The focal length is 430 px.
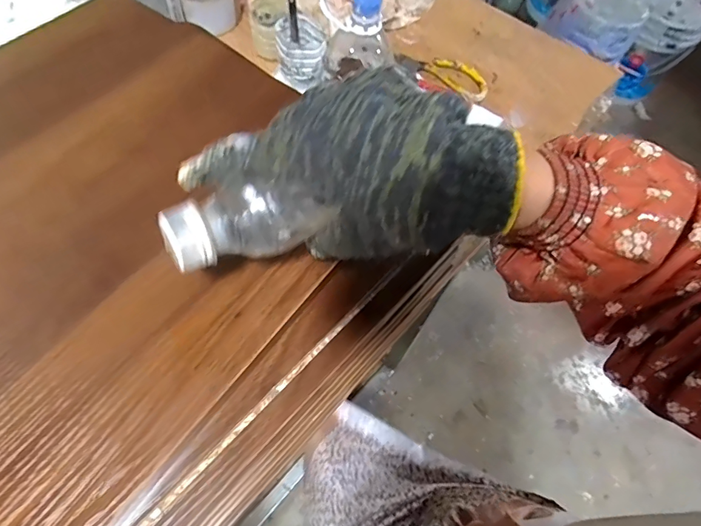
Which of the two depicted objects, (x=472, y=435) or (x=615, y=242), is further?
(x=472, y=435)

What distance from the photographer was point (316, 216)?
23.1 centimetres

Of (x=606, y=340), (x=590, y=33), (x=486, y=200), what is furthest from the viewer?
(x=590, y=33)

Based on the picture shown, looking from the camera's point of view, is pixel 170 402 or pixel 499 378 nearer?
pixel 170 402

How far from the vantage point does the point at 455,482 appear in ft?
1.774

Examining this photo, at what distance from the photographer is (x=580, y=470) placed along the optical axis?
118.5 centimetres

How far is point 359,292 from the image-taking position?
287 mm

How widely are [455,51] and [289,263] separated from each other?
23.05 inches

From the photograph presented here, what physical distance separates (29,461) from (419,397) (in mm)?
1149

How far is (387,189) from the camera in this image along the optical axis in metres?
0.195

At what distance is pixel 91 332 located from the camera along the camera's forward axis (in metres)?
0.250

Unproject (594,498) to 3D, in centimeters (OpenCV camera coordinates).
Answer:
(65.6, 63.4, 115.9)

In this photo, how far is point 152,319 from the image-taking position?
0.256 metres

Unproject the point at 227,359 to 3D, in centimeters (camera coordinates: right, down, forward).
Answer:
(-7.2, 5.7, 25.3)

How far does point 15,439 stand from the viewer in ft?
0.729

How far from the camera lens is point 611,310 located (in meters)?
0.243

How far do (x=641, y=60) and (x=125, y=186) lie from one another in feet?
6.604

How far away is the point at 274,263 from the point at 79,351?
0.120 meters

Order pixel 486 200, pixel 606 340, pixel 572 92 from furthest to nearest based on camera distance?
pixel 572 92, pixel 606 340, pixel 486 200

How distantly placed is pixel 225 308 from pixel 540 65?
659 mm

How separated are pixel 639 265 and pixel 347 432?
1.782 ft

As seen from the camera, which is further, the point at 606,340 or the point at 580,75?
the point at 580,75

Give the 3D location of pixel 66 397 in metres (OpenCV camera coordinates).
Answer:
(-0.154, 0.073, 0.234)
